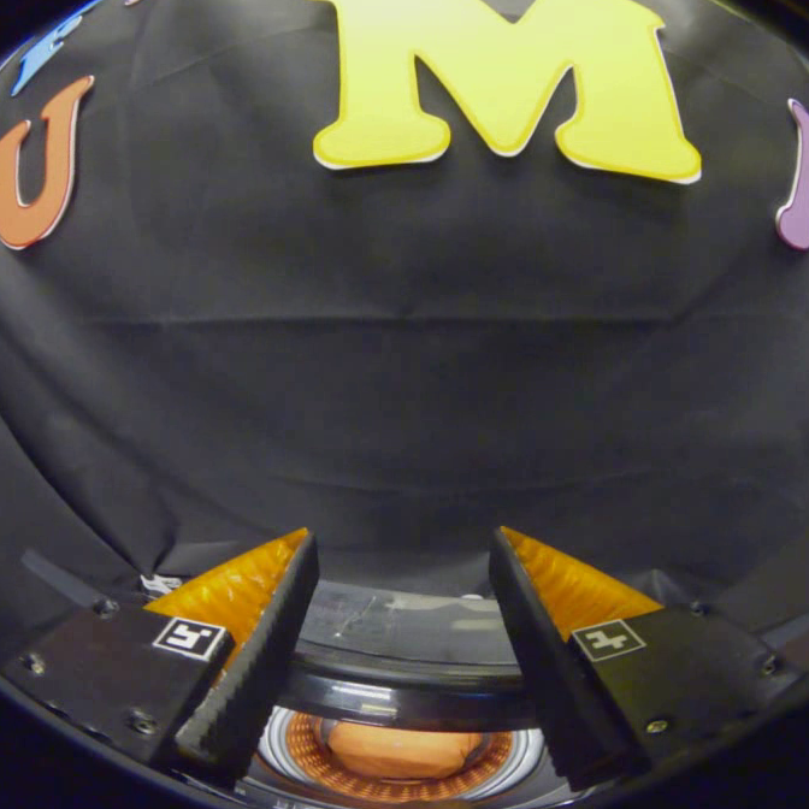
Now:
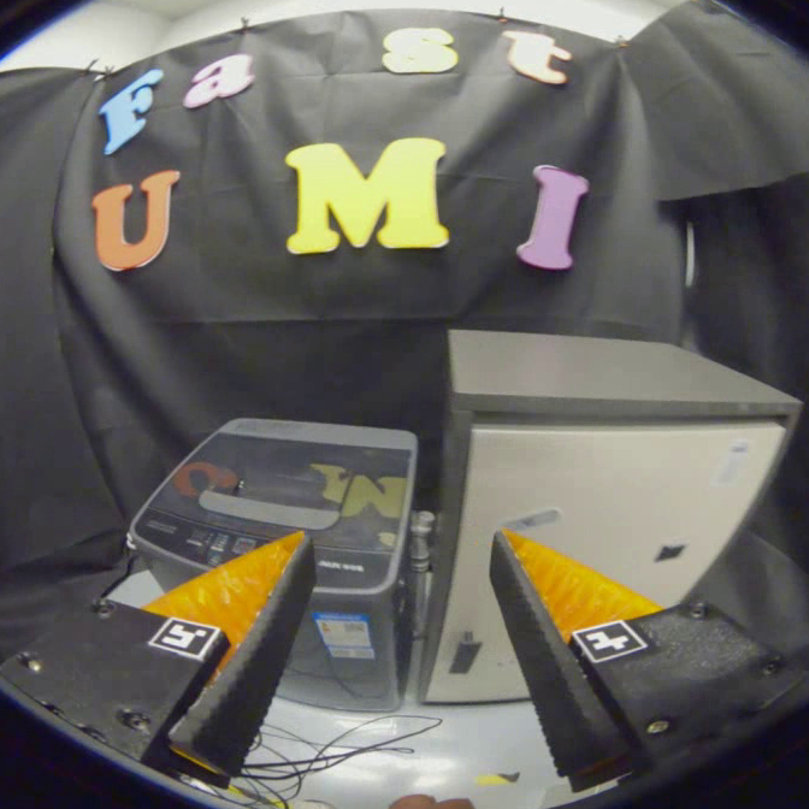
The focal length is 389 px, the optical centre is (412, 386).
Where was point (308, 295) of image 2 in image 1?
[372, 224]
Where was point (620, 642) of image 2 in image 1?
on the gripper
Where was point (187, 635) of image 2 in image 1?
on the gripper
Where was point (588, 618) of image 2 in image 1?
on the gripper
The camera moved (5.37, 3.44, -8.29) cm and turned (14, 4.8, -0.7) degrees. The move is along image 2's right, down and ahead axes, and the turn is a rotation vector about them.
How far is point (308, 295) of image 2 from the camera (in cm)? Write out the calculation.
Match in image 1: (372, 224)
Lens distortion: too large to triangulate
Depth by eye ≈ 39.0 cm
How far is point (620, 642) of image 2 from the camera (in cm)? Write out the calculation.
Match in image 1: it moves with the camera, so can't triangulate
Depth by eye ≈ 5.8 cm
